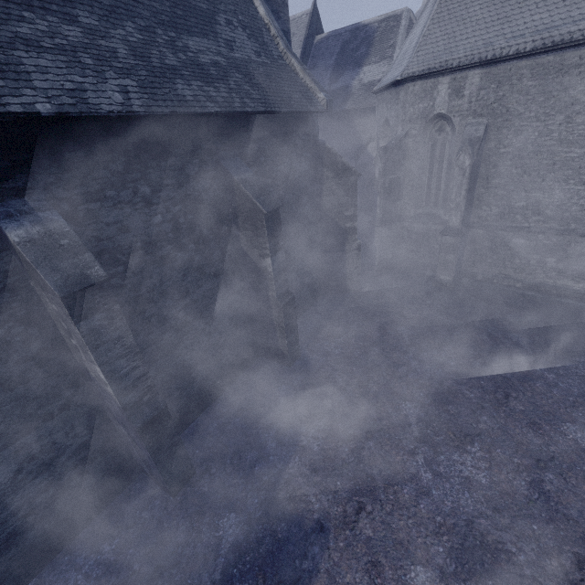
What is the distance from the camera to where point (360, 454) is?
21.0ft

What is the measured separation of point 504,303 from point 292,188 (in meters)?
8.75

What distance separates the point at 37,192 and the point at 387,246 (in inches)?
493

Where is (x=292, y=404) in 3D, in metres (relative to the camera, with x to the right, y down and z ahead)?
(-0.01, 2.99, 7.82)

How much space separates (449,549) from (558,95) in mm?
12074

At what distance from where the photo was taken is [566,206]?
9.60 m

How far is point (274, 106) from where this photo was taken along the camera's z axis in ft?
24.6

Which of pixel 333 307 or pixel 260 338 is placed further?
pixel 333 307

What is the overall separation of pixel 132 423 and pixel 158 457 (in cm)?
108

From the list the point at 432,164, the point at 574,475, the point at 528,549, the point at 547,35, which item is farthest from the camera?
the point at 432,164

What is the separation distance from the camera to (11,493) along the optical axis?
4.63m

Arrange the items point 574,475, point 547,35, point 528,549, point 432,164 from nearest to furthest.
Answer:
1. point 528,549
2. point 574,475
3. point 547,35
4. point 432,164

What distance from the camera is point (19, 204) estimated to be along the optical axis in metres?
4.08

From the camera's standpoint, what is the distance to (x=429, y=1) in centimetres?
1157

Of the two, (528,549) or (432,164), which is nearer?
(528,549)

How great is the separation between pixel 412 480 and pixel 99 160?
8221 mm

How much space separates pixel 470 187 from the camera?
10500mm

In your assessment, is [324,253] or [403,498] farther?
[324,253]

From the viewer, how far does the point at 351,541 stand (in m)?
5.09

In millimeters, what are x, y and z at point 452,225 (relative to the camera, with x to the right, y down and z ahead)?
(6067, -2541, 11062)

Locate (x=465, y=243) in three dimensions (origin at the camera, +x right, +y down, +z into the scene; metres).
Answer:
(7.04, -1.99, 11.88)

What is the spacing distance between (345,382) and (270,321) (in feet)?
9.04

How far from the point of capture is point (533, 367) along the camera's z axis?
26.2ft
